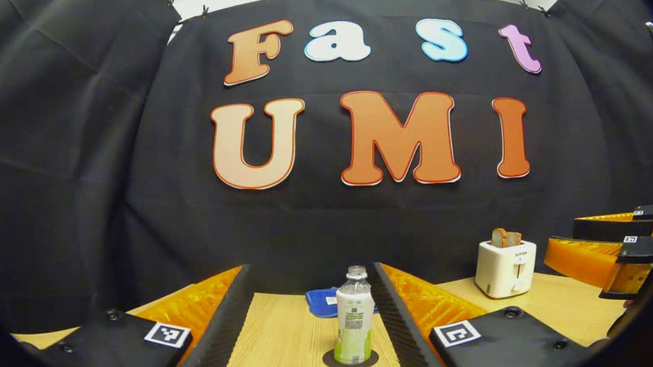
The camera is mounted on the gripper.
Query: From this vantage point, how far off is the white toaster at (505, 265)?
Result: The white toaster at (505, 265) sits about 479 mm away.
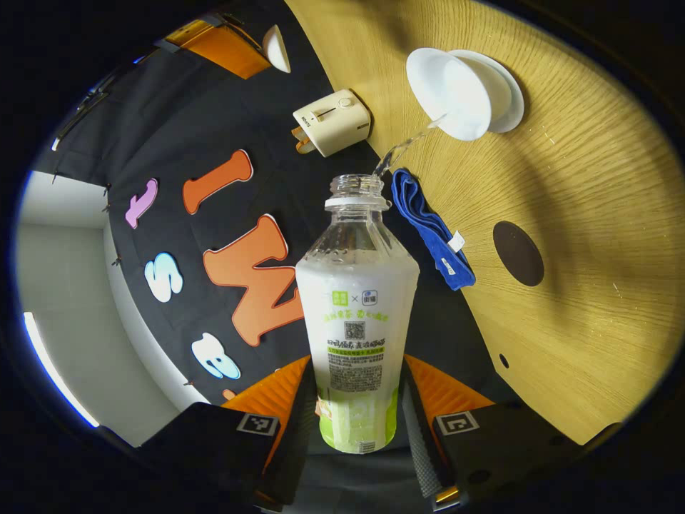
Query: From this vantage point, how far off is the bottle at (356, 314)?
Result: The bottle at (356, 314) sits about 85 mm away.
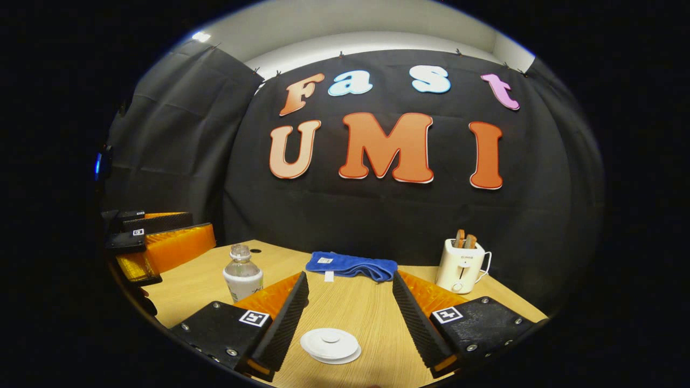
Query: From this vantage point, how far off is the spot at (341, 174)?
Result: The spot at (341, 174) sits about 665 mm away.
